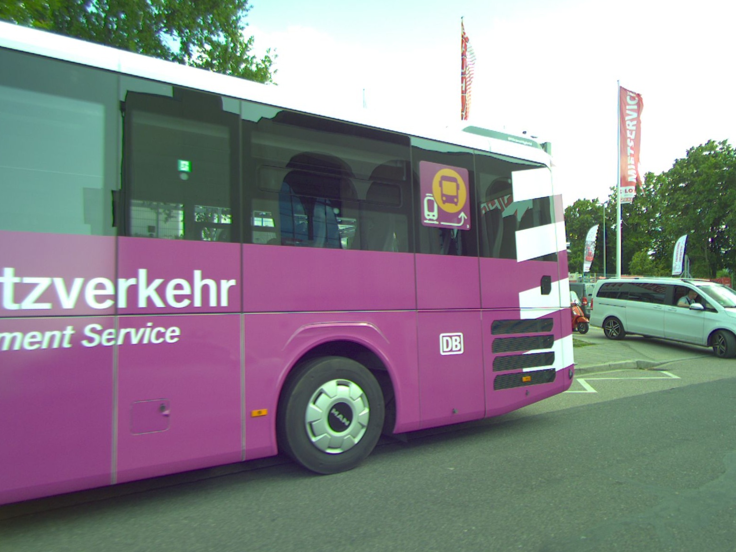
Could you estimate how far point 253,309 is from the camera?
3740mm

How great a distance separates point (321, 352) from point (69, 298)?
1.96 metres

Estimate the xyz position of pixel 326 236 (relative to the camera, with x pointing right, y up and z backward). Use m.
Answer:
(-0.36, 0.34, -4.13)

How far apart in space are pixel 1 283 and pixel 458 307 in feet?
12.0

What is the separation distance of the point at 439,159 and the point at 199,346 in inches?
109

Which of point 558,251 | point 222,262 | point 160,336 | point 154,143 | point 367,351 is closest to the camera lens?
point 160,336

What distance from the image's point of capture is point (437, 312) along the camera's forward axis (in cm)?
458

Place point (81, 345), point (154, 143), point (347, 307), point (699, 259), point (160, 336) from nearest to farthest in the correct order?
point (81, 345), point (160, 336), point (347, 307), point (154, 143), point (699, 259)

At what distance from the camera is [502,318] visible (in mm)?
5256

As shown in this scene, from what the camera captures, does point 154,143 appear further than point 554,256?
No

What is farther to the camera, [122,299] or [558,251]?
[558,251]

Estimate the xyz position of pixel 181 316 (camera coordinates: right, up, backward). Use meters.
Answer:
(-1.35, -0.28, -3.45)

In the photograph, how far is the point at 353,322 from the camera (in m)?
4.12

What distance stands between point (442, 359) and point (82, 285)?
3.07 metres

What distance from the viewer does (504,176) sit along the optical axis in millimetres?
5231

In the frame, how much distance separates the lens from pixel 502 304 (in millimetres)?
4989

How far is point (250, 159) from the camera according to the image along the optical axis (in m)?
3.70

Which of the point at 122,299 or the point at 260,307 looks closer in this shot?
the point at 122,299

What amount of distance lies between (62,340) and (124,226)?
31.9 inches

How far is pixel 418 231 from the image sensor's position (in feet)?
15.7

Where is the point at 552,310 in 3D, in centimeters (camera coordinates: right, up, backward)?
(216, -39, -541)

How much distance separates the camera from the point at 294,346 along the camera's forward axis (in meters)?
3.87

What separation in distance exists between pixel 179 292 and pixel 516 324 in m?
3.57
